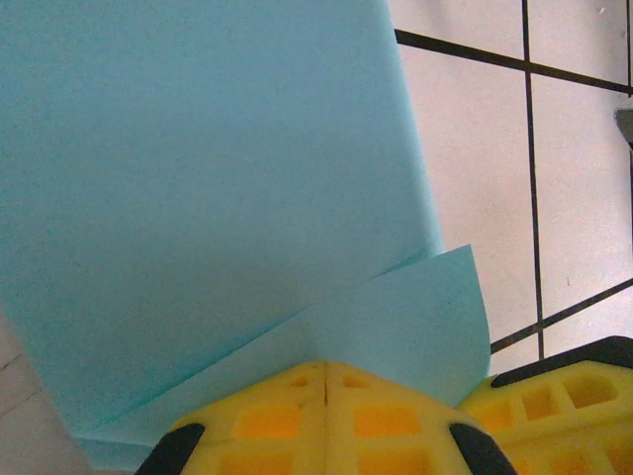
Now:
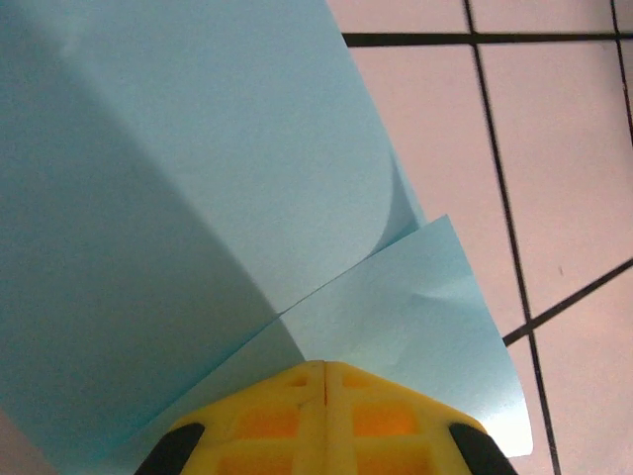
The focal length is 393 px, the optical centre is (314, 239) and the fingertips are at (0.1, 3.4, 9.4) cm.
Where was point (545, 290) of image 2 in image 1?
[555, 295]
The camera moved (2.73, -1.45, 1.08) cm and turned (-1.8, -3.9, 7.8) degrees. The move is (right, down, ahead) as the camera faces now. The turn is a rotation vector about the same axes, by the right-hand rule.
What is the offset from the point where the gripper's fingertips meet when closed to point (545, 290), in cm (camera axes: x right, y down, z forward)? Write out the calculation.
Match in image 1: (555, 295)
Lens distortion: small
Corrected for the turn = (555, 295) rotated by (1.8, 3.9, -7.8) degrees = (598, 248)
Disparity in x = 598 - 545 = 53 px
Pixels from centre = 598 - 314 = 284 px
Depth = (focal length * move right - pixels from centre * move ahead) / disparity = (393 * 2.73 - 284 * 1.08) / 53 = (1072.89 - 306.72) / 53 = 766.17 / 53 = 14.5 cm
Right of the camera = (x - centre x) * depth / focal length = (545 - 314) * 14.5 / 393 = 8.5 cm
Down from the camera = (y - centre y) * depth / focal length = (290 - 239) * 14.5 / 393 = 1.9 cm
From the fingertips = (right, down, depth) - fingertips = (8.5, 1.9, 14.5) - (0.1, 3.4, 9.4) = (8.4, -1.5, 5.1) cm
If I closed now, would that point be between the fingertips? no
